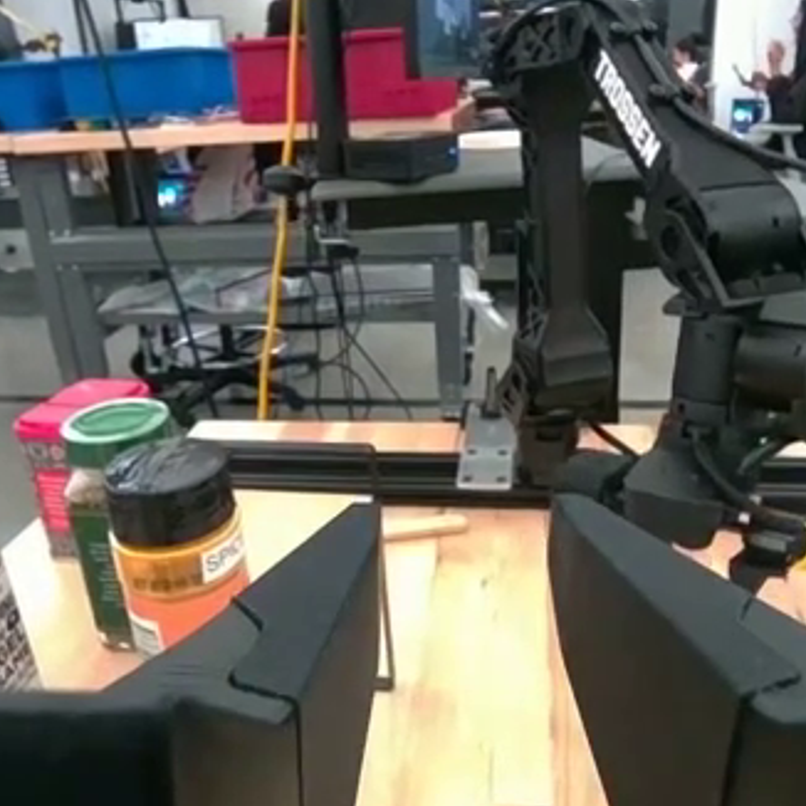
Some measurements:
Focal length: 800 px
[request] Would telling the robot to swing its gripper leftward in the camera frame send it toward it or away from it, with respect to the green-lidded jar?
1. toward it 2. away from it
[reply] 1
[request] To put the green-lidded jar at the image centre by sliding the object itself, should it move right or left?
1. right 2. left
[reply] 1
